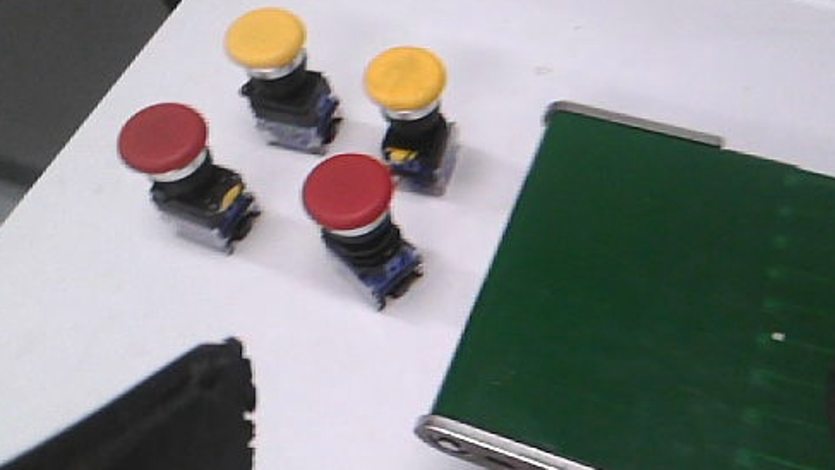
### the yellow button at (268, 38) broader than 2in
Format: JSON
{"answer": false}

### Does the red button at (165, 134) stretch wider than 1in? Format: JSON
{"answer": true}

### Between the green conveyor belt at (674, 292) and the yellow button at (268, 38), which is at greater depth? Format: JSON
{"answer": "yellow button"}

